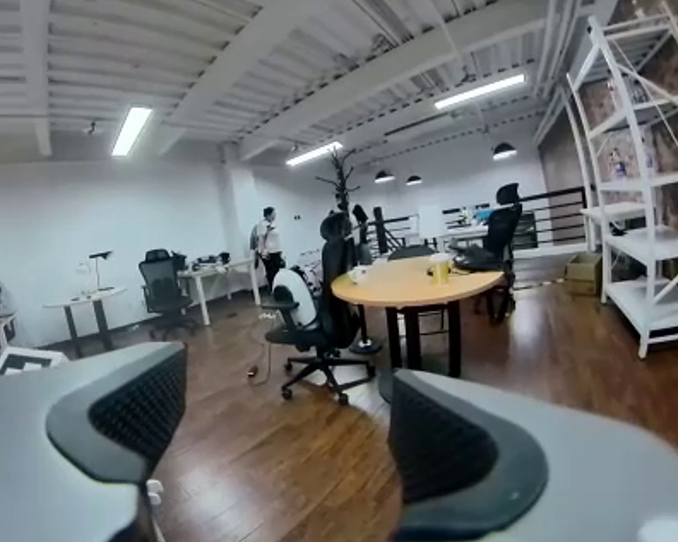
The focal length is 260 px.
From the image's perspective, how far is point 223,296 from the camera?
4.32 meters

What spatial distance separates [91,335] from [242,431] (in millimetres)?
2927

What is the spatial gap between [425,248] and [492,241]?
665 millimetres

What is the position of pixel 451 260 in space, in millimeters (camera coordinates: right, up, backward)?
(699, 50, -1613)

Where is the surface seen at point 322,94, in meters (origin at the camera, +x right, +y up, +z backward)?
(-0.135, 2.384, -3.032)

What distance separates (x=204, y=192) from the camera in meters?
3.98

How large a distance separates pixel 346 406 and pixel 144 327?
311.2 cm

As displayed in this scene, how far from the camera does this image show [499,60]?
285.2 centimetres

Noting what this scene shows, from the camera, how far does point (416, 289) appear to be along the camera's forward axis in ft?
4.01

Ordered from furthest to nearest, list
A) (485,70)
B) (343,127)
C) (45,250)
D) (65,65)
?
1. (343,127)
2. (485,70)
3. (45,250)
4. (65,65)

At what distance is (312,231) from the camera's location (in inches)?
230.98

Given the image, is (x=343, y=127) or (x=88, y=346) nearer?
(x=88, y=346)

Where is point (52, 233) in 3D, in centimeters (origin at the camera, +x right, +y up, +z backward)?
(-360.9, 32.2, -204.0)

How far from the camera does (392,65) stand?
2.46 metres

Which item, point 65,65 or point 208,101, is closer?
point 65,65

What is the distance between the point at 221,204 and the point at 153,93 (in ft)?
8.05

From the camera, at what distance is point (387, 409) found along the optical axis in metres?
1.49

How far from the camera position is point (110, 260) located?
2738 millimetres

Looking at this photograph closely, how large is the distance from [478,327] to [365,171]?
3877 millimetres

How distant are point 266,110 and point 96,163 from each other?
8.865 feet

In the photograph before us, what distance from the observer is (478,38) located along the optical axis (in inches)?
75.68

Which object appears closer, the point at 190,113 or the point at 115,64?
the point at 115,64

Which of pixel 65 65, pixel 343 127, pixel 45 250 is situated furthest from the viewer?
pixel 343 127
